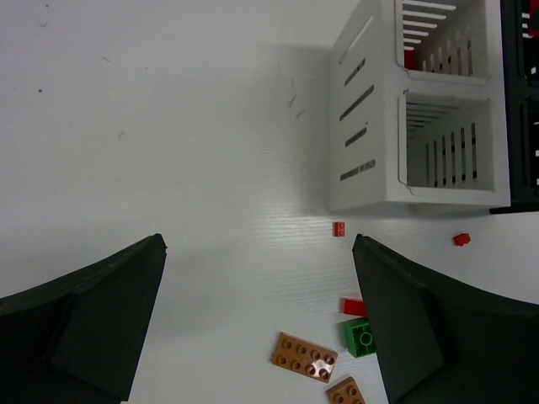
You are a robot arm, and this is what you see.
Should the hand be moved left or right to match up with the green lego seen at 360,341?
right
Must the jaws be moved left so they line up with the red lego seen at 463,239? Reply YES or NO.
NO.
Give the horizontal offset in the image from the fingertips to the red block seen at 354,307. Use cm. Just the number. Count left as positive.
-9.5
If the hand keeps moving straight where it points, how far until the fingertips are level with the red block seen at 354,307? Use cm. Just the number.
5.8
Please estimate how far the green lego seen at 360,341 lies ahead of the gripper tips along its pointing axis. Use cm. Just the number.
2.6
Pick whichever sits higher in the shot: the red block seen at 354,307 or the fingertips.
The fingertips.
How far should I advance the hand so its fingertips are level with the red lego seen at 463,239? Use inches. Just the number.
5.2
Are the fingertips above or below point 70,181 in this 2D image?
Below.
